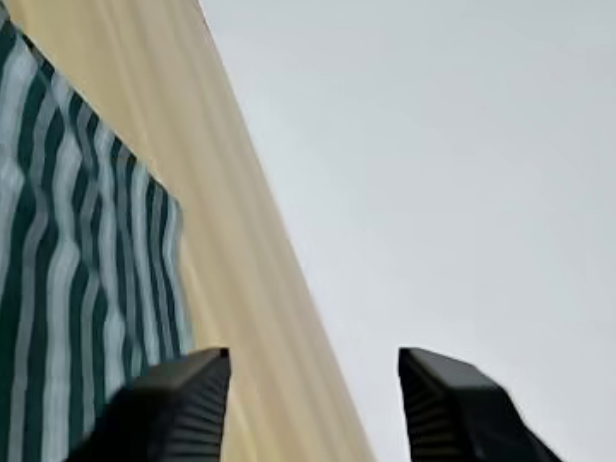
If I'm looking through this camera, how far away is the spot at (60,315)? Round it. about 21 cm
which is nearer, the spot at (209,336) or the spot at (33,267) the spot at (33,267)
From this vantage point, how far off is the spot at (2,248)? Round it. about 19 cm
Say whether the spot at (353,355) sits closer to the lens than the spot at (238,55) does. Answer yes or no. yes
